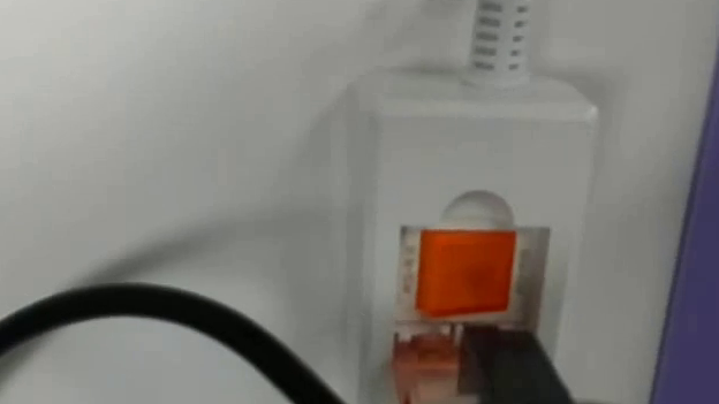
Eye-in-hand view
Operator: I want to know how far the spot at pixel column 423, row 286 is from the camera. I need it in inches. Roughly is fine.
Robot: 7 in
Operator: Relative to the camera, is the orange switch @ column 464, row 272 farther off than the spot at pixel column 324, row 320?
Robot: no
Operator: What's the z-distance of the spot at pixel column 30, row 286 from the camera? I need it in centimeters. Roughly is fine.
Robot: 22 cm
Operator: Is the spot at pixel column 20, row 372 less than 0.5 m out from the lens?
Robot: yes
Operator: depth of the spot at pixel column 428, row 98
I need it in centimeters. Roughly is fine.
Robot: 18 cm
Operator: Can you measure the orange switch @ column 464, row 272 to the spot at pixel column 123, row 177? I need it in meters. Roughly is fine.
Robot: 0.09 m
